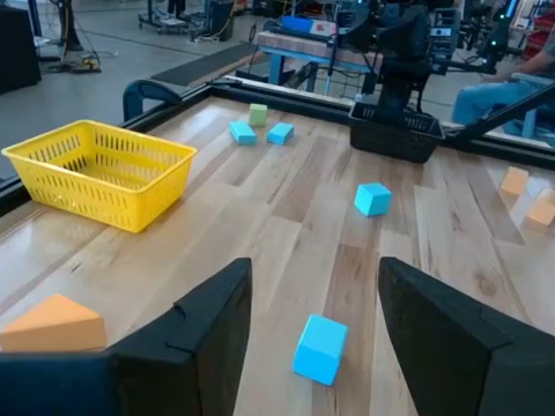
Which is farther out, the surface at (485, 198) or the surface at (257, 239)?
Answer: surface at (485, 198)
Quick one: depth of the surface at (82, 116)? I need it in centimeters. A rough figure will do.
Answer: 313
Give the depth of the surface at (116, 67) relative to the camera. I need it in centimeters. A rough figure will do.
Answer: 451
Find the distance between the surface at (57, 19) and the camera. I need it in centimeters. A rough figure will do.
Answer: 482
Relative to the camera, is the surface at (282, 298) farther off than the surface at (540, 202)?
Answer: No
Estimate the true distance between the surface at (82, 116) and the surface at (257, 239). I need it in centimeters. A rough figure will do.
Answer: 326
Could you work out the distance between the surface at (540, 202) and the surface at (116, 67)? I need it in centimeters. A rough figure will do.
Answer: 490
